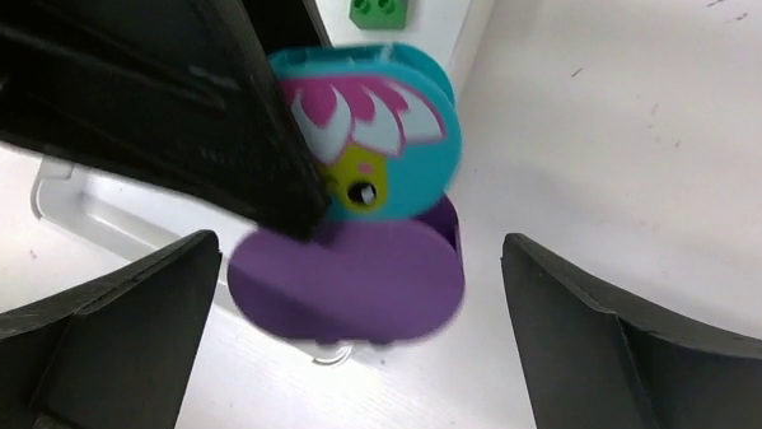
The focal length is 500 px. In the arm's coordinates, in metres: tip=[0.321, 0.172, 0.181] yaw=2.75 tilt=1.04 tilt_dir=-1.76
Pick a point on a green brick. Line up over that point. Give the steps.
Green brick: pixel (379, 4)
Going straight down, the gripper lands at: (358, 243)
Gap right in the picture: about -0.040 m, ignoring height (the point only appears right of the landing spot because of the viewpoint)
Gap up in the picture: about 0.146 m
Picture right, in the arm's axes = (cos(yaw), sin(yaw)) = (cos(2.75), sin(2.75)) = (-0.924, 0.382)
Picture up, in the arm's axes = (-sin(yaw), cos(yaw)) = (-0.382, -0.924)
Move = gap right * picture right + gap up * picture up = -0.040 * (-0.924, 0.382) + 0.146 * (-0.382, -0.924) = (-0.019, -0.150) m
Target = tip + move = (0.321, 0.172) + (-0.019, -0.150) = (0.302, 0.022) m
Distance to move = sqrt((-0.019)^2 + (-0.150)^2) = 0.151 m
Lined up before the move (within 0.02 m)? 0.151 >= 0.02, so no
